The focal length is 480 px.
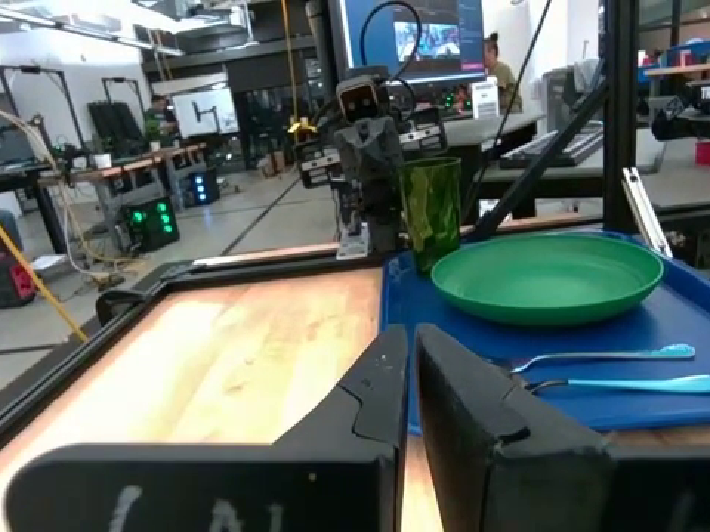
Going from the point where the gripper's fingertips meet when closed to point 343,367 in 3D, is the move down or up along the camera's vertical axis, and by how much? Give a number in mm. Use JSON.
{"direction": "down", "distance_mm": 83}

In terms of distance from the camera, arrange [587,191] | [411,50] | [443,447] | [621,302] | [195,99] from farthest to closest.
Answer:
[195,99] → [411,50] → [587,191] → [621,302] → [443,447]

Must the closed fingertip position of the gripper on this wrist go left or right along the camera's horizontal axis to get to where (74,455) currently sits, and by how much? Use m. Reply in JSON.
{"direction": "left", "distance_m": 0.034}

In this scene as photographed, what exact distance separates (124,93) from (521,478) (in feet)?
20.82

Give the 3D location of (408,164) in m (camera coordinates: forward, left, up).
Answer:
(0.645, -0.073, 0.136)

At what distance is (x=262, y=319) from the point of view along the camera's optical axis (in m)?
0.63

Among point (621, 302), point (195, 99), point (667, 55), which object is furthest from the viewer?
point (195, 99)

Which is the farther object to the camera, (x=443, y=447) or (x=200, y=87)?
(x=200, y=87)

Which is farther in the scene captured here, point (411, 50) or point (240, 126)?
point (240, 126)

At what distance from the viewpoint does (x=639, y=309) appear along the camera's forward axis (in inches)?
19.43

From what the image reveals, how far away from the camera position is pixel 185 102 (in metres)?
5.41

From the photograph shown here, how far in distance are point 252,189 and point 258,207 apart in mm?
828

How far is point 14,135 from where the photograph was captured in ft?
14.63

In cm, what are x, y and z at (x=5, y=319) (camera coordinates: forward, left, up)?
(351.1, 254.0, -39.3)

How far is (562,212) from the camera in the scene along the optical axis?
883 millimetres

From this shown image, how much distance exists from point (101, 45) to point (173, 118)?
1.06 meters

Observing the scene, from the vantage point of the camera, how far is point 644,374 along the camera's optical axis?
1.281ft

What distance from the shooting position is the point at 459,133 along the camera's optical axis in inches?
40.58

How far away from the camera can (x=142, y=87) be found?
5556mm

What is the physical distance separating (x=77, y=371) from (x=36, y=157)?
4774 mm

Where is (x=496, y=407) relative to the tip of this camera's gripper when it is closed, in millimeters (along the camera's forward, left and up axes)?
(-42, -7, 0)

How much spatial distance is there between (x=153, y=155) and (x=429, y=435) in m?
5.18

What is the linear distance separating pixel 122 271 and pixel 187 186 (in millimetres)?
1764

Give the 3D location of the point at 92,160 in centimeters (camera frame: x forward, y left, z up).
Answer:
(430.3, 233.2, 93.9)

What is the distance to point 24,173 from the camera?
4.07 metres

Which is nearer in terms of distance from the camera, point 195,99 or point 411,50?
point 411,50

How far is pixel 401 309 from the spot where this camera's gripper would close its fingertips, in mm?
481
